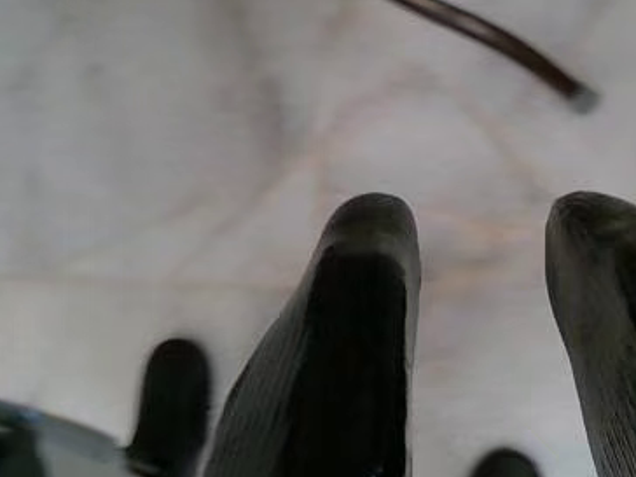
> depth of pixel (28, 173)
Pixel (28, 173) sits about 0.814m away.
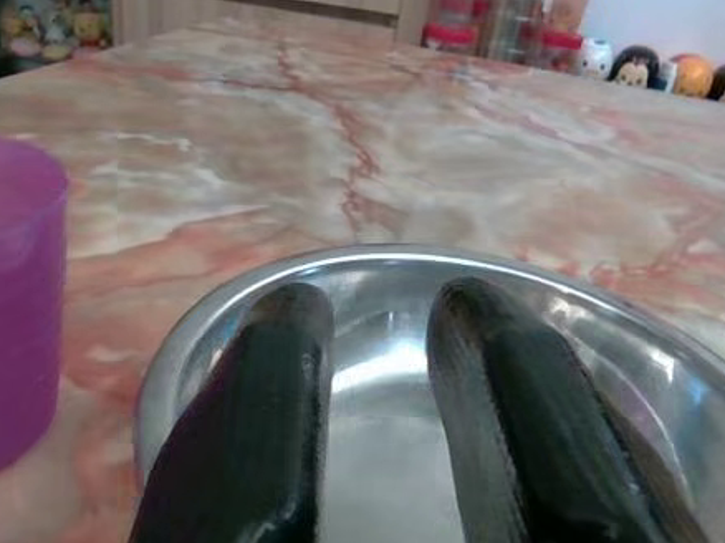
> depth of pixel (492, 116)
Pixel (492, 116) sits about 0.606m away.
